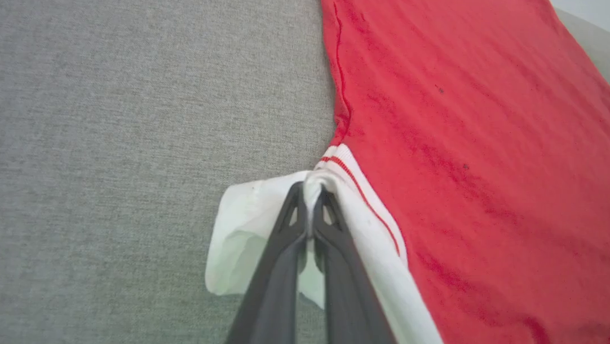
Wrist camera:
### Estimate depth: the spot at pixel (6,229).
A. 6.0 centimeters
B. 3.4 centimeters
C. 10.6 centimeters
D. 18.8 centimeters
C

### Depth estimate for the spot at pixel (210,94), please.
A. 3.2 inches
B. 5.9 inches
B

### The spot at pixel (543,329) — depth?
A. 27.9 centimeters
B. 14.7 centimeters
B

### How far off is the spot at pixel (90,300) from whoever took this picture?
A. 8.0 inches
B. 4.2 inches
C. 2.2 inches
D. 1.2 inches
B

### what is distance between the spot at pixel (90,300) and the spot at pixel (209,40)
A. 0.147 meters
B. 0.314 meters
A

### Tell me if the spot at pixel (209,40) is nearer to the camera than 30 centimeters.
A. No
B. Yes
B

